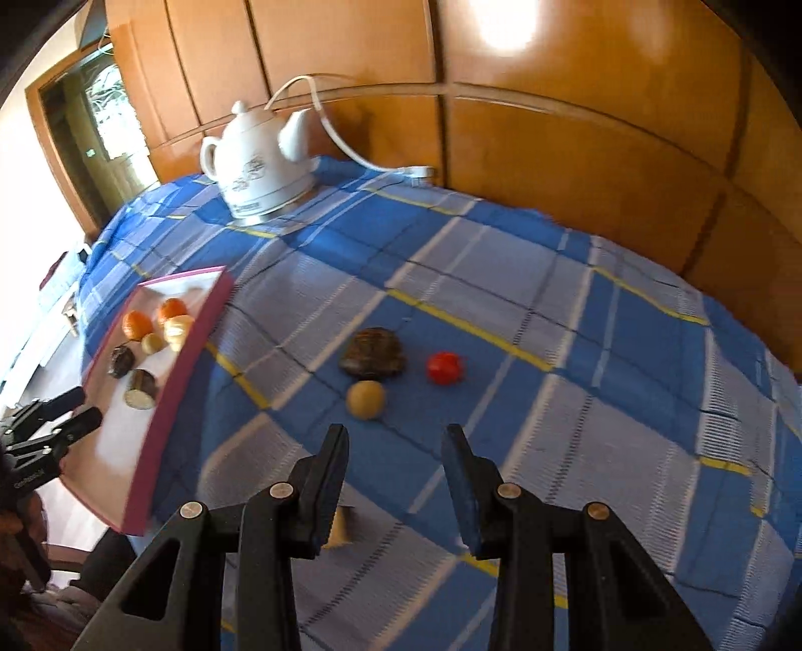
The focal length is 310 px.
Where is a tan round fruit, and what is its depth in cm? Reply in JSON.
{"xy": [366, 396], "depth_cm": 21.4}
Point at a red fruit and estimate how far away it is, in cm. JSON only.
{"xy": [444, 367], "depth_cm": 22.4}
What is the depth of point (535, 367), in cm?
23.4
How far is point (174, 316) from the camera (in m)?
0.276
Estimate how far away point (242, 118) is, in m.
0.315
